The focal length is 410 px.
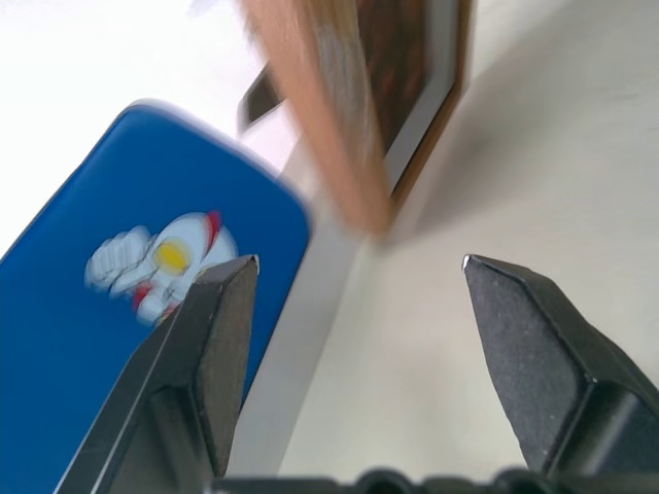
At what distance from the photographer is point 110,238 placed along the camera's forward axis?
0.891ft

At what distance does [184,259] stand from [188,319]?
0.24 m

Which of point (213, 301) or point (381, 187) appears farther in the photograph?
point (381, 187)

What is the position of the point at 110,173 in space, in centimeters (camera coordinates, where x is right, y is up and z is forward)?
(-15.3, 5.2, 28.1)

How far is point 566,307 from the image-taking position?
0.07m

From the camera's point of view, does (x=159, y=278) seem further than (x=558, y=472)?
Yes

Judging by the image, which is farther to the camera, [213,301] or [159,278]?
[159,278]

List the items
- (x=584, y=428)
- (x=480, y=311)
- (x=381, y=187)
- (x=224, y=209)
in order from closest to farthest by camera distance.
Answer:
1. (x=584, y=428)
2. (x=480, y=311)
3. (x=381, y=187)
4. (x=224, y=209)

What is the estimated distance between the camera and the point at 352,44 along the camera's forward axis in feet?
0.53

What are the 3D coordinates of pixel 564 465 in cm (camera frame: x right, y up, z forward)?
(3.9, -3.6, 6.6)

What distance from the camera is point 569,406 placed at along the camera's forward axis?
64 millimetres

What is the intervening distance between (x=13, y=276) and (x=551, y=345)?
285mm

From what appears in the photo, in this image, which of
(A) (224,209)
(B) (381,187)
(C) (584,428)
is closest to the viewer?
(C) (584,428)

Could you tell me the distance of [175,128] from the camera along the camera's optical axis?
0.32m

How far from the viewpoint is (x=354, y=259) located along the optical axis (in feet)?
0.92

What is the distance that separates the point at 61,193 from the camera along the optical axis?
0.863 ft

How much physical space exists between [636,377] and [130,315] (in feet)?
0.90

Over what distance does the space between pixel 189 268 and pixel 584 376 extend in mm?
271

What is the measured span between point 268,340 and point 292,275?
0.185 ft

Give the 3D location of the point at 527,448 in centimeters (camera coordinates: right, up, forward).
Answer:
(3.7, -3.7, 7.4)

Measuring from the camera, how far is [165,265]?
28.5 centimetres

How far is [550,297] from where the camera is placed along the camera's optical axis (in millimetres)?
75

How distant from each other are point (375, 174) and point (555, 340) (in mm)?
147
